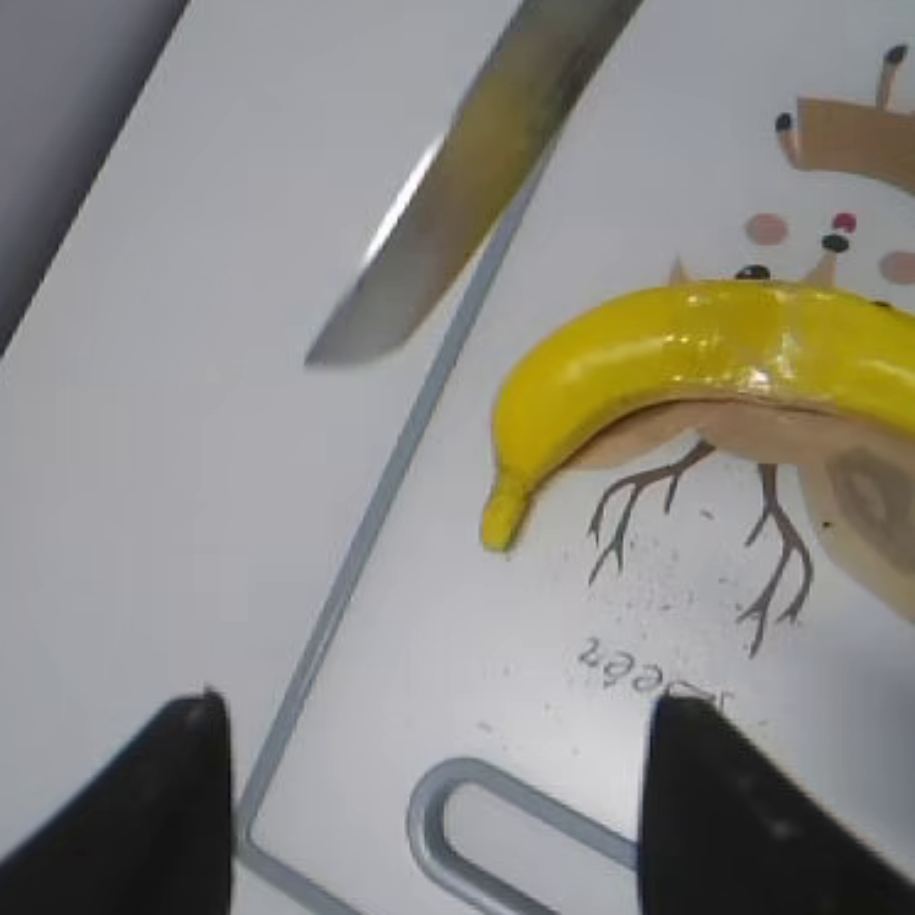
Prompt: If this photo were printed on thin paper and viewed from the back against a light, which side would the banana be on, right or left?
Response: Left

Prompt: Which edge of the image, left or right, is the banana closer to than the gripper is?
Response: Right

